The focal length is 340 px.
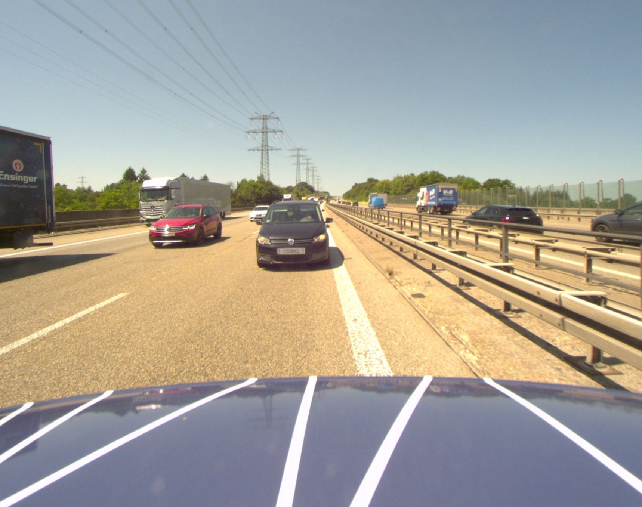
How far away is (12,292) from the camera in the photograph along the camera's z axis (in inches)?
281

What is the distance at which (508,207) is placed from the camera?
140 ft

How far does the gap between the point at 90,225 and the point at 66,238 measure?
12.7 feet

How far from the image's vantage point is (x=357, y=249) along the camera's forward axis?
39.0ft

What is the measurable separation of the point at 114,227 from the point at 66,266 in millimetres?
17879

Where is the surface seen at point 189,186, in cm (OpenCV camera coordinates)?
(-1178, -599, 2945)

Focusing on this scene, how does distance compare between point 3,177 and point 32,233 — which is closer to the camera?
point 3,177

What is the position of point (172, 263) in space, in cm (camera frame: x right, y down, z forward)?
(-437, 27, 1002)

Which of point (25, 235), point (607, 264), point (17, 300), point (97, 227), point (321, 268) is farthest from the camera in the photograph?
point (97, 227)

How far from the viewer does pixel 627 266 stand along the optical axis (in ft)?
17.7

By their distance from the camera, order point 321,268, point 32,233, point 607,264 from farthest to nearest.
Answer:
point 32,233, point 321,268, point 607,264

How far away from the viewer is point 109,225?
88.5 feet

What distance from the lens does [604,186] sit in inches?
1118

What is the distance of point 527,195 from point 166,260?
133 ft

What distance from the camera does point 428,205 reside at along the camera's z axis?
46719 mm

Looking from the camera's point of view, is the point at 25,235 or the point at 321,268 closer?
the point at 321,268

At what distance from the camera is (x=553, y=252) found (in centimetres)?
709

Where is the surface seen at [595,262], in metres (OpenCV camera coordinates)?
(4.30, 0.12, 5.51)

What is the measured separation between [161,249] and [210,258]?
361 centimetres

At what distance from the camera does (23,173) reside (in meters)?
9.58

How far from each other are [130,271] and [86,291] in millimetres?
2133

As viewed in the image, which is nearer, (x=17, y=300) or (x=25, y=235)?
(x=17, y=300)

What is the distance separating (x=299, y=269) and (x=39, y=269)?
7602 millimetres
